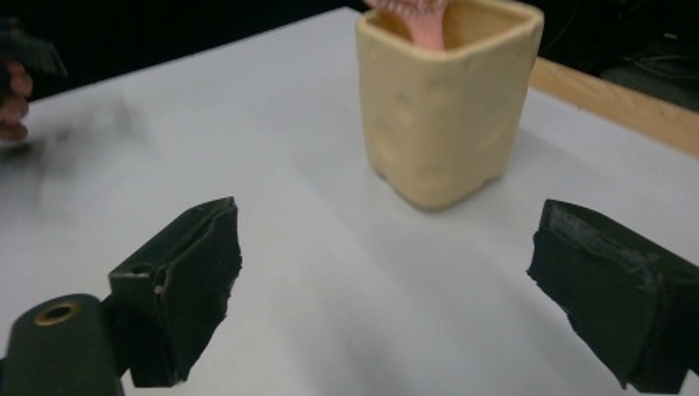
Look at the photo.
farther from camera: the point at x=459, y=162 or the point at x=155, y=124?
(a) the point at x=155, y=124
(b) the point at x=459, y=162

a

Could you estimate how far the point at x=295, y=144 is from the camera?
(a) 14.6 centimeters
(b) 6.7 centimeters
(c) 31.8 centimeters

c

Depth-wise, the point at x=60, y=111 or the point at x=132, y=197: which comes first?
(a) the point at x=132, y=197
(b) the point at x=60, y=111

a

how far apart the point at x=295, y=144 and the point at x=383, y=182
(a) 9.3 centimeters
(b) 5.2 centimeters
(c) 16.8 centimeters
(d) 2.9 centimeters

a

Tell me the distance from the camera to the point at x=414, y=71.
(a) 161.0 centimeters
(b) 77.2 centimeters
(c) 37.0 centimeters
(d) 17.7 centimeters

d

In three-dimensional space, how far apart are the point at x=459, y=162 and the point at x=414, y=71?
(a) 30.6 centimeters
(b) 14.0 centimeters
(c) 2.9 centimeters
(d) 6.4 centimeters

d

